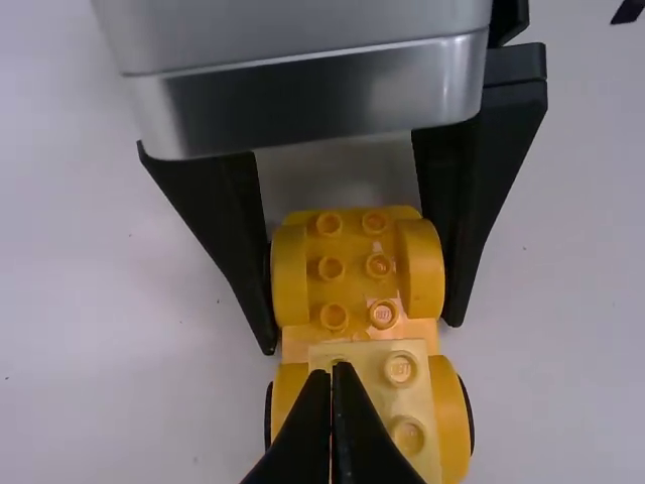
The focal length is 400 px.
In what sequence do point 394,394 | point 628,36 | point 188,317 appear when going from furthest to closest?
point 628,36 → point 188,317 → point 394,394

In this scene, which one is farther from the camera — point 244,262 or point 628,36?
point 628,36

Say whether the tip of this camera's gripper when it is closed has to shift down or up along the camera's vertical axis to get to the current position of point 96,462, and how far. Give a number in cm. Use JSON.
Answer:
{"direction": "down", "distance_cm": 3.9}

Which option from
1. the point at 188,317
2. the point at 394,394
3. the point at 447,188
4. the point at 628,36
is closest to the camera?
the point at 394,394

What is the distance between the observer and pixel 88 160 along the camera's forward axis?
17.5 cm

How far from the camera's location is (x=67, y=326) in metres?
0.149

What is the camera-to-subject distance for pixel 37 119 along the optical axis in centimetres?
18.4

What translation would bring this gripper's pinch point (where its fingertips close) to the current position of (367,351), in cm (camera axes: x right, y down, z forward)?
(0.9, -0.6, 1.2)

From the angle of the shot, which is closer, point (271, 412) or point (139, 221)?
point (271, 412)

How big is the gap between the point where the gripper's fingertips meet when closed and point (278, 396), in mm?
25

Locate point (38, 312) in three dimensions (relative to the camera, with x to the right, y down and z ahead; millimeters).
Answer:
(-113, 26, 151)

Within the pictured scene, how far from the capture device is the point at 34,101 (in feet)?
0.616

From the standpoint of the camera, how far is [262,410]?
138 millimetres

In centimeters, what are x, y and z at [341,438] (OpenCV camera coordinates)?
(0.2, 3.1, 6.2)

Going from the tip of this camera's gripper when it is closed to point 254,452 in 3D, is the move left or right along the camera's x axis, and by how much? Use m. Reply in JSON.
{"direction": "left", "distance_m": 0.027}

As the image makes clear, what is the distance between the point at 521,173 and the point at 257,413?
14.6 cm

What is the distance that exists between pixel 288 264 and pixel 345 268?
0.062 feet

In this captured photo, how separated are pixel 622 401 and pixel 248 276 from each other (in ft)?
0.453

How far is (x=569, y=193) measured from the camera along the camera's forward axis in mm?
168

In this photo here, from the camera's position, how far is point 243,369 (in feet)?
0.470

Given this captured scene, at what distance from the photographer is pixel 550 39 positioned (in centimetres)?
19.9

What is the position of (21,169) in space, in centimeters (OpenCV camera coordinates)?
(-13.8, -3.4, 17.4)

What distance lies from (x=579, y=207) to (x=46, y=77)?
257 millimetres

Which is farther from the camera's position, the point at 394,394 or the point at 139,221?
the point at 139,221

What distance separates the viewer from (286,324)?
5.02 inches

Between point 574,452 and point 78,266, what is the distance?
7.76 inches

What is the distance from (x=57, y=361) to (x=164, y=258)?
0.173 feet
